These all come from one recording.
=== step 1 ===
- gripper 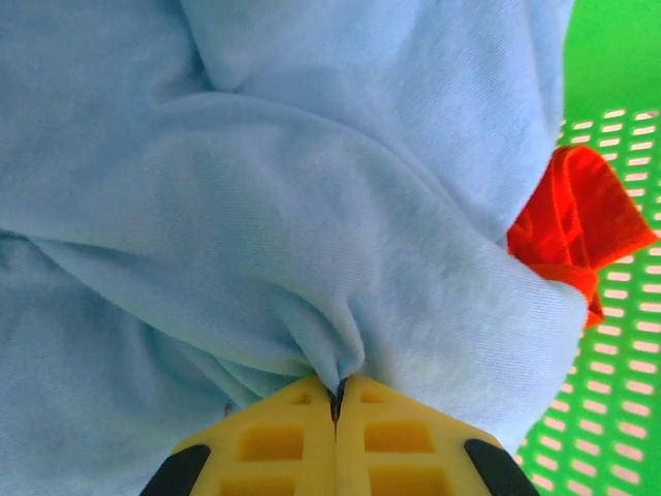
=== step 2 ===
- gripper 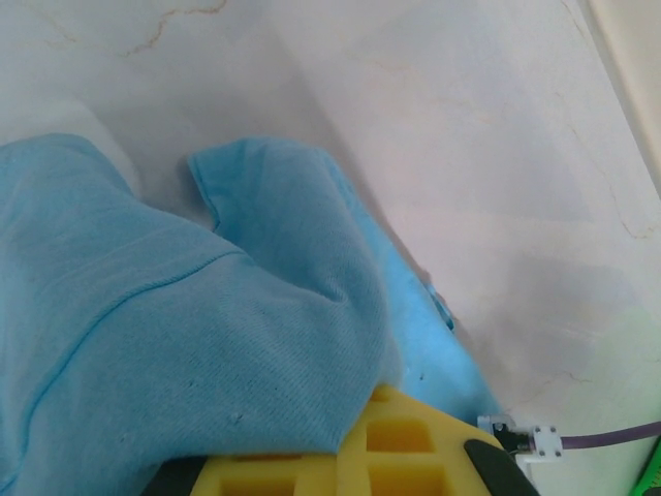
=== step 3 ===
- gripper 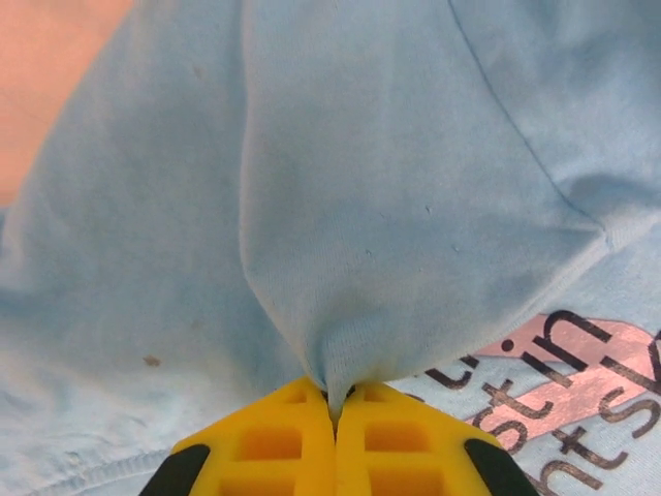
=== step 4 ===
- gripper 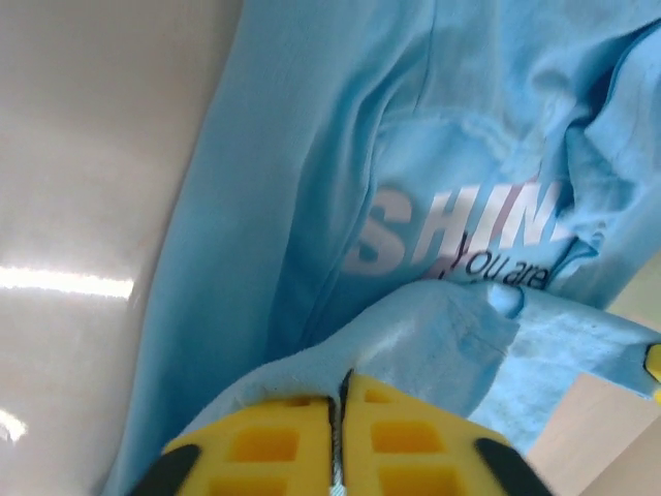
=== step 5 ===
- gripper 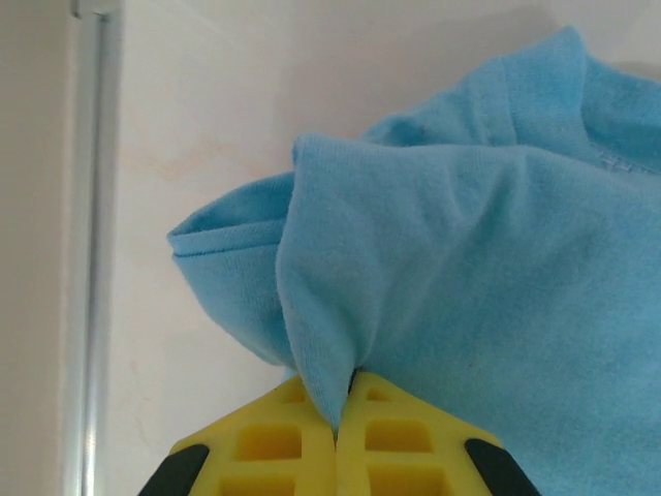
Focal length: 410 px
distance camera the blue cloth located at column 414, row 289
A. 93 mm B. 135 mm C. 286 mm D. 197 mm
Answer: A.
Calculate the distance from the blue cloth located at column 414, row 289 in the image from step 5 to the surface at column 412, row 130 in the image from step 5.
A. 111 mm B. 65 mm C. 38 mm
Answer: C.
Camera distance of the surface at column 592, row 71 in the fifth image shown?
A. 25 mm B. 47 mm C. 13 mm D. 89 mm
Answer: D.
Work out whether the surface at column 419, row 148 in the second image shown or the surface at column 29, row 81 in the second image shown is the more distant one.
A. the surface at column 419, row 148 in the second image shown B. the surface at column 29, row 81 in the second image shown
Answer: A.
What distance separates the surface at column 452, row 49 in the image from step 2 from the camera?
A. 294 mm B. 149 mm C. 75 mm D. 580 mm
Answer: A.
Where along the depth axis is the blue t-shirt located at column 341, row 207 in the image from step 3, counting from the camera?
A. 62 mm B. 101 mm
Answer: B.
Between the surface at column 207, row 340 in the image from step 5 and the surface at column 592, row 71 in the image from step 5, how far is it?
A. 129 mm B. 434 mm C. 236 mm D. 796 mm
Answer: A.
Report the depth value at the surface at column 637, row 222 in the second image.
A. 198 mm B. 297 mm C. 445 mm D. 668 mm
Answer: C.
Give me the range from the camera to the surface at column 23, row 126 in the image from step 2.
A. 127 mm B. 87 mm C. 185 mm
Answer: C.
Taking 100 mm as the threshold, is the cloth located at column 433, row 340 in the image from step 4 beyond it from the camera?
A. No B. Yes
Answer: B.
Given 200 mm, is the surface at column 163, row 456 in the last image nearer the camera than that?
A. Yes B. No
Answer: A.
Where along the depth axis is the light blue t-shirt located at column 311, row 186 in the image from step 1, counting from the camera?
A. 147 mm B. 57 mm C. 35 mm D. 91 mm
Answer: D.
